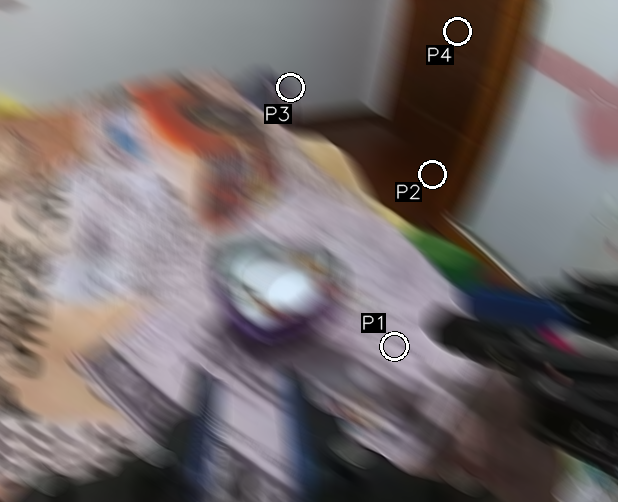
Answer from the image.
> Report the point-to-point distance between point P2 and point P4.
Looks like 80.4 centimeters.
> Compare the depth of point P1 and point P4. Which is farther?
Point P4 is further.
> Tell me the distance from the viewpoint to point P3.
It's roughly 172.4 centimeters from the lens.
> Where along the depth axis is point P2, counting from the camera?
Roughly 181.0 centimeters.
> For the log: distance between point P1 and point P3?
Best guess: 173.4 centimeters.
